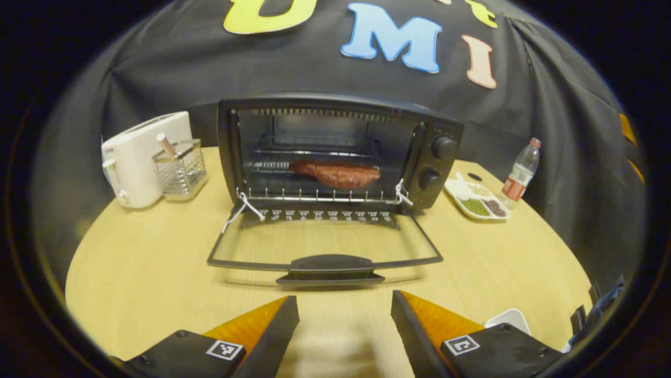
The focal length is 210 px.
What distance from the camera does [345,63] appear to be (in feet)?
1.754

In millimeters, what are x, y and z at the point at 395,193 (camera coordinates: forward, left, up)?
(331, -100, -8)

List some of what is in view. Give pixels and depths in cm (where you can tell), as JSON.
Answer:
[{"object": "white toaster", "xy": [142, 156]}, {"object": "bottle", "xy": [520, 169]}, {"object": "wire holder", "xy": [180, 169]}, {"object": "black electric oven", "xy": [337, 153]}, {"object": "round wooden table", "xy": [138, 271]}, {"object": "black handle", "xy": [331, 265], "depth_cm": 21.7}]

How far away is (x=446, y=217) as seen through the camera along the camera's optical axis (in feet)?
1.215

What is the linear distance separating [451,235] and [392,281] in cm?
16.5

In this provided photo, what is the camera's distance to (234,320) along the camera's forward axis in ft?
0.295

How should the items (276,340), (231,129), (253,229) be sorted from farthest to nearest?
(253,229)
(231,129)
(276,340)

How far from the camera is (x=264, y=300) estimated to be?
0.195 metres

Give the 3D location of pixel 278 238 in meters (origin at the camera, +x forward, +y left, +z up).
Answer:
(0.288, 0.085, -0.082)

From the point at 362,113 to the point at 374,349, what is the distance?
12.39 inches

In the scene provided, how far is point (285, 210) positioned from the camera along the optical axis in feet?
1.108

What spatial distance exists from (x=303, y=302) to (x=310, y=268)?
4.9cm

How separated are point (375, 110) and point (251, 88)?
493 mm

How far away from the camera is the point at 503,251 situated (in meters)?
0.281

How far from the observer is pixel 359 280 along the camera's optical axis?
8.33 inches

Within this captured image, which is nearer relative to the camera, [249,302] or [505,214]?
[249,302]

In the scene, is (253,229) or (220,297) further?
(253,229)

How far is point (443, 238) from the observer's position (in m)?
0.314
